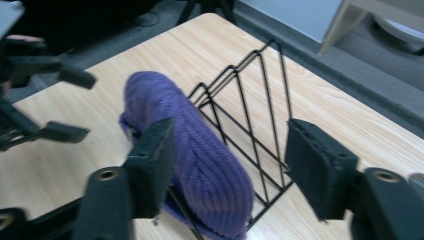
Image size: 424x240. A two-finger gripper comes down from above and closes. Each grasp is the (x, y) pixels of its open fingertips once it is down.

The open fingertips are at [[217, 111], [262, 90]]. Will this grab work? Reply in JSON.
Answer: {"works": true}

